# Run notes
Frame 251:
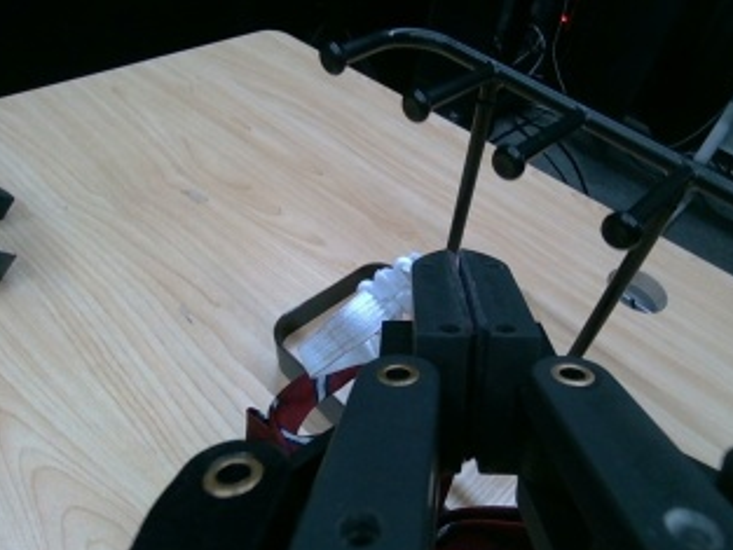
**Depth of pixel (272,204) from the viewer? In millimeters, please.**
429 mm

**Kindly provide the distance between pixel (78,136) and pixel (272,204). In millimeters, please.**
195 mm

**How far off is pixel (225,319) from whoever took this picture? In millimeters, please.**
345 mm

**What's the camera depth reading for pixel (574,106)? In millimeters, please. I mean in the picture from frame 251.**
192 mm

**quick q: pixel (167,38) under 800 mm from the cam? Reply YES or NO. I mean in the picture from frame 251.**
NO

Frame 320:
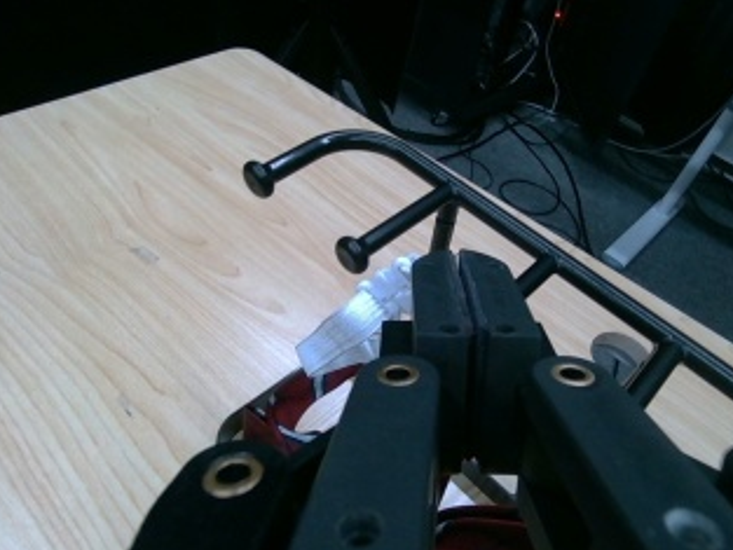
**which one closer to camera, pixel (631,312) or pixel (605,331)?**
Pixel (631,312)

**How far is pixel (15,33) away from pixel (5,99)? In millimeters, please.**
113 mm

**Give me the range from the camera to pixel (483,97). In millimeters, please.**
1672 mm

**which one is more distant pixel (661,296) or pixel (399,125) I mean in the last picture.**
Pixel (399,125)

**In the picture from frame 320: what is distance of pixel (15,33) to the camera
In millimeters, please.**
903 mm

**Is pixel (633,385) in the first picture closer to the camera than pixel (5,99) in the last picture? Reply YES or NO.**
YES

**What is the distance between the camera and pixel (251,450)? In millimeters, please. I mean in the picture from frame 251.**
64 mm

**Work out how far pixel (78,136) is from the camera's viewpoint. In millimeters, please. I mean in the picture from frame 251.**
474 mm

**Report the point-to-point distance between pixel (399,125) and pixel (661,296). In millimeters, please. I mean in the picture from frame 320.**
956 mm

